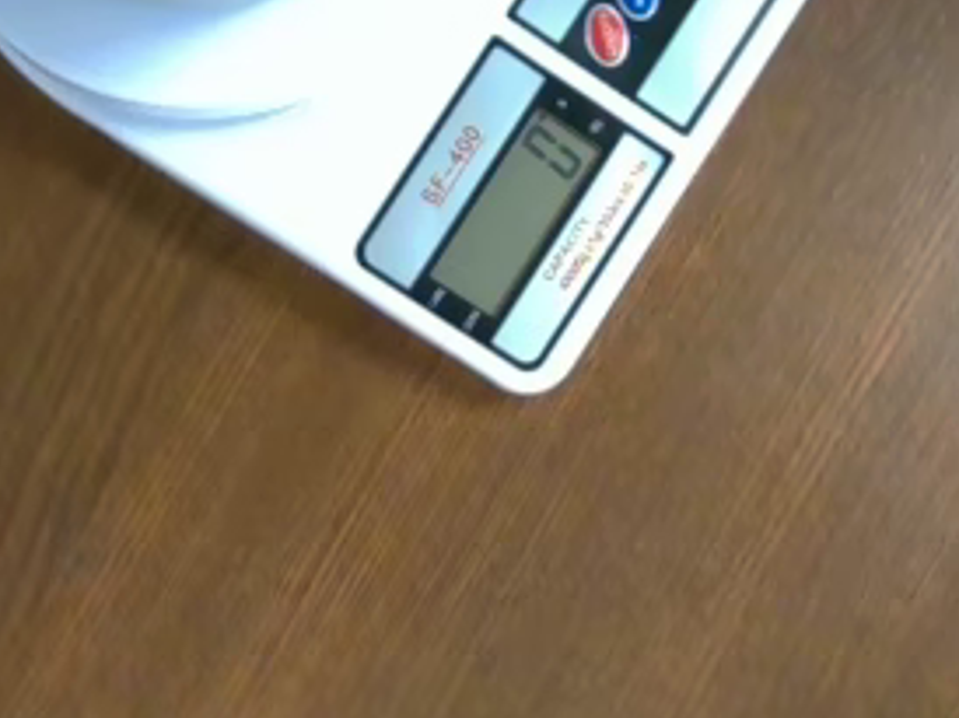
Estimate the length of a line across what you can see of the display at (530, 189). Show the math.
Real size ~ 5.0 cm
Edge pixels: (463, 296), (568, 131)
Apparent size = sqrt((568 - 463)**2 + (296 - 131)**2) = 196 px
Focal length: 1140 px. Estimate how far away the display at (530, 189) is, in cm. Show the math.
Depth = focal length * real size / apparent size = 1140 * 5.0 / 196 = 29.1 cm
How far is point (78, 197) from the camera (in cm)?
31.3
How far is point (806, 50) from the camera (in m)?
0.310
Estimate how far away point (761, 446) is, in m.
0.305
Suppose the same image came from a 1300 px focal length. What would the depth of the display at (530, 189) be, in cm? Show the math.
Depth = focal length * real size / apparent size = 1300 * 5.0 / 196 = 33.2 cm
